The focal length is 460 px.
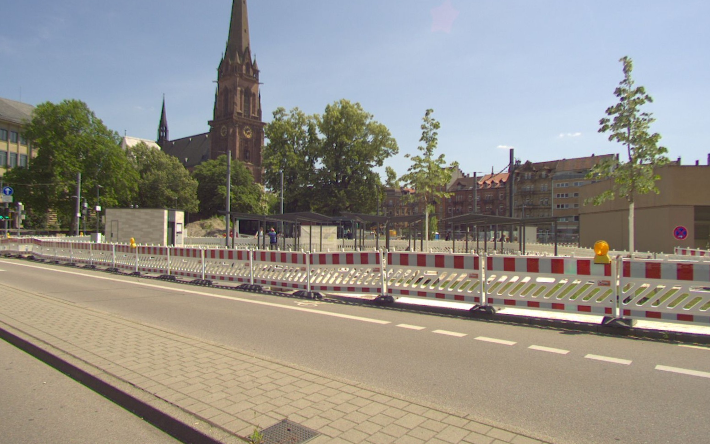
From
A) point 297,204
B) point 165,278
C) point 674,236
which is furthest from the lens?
point 297,204

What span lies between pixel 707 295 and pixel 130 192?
255 ft

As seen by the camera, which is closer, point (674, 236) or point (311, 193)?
point (674, 236)

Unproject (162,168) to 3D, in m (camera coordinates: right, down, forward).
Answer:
(-33.13, -8.94, 76.70)

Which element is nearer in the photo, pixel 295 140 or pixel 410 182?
pixel 410 182

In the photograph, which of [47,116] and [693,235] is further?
[47,116]

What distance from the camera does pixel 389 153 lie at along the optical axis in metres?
65.8

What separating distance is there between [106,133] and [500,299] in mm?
72020

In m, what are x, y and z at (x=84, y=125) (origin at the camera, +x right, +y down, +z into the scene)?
(-40.34, -13.98, 65.96)

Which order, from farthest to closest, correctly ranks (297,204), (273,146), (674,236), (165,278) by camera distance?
1. (273,146)
2. (297,204)
3. (674,236)
4. (165,278)

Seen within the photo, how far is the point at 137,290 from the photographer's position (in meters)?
11.6

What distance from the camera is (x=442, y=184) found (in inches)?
616

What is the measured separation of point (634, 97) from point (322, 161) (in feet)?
193

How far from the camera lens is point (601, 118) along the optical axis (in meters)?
11.7

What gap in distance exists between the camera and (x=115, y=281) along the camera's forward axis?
45.2 feet

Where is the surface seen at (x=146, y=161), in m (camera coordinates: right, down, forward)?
(-35.04, -9.80, 74.73)

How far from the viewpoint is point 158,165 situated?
75.4m

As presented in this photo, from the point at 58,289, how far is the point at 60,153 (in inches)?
2465

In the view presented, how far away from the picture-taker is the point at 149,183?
72.4m

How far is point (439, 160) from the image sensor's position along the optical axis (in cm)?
1590

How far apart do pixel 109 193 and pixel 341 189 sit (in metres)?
35.0

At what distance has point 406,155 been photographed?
1648cm

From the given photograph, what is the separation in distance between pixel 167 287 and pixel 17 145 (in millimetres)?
85016
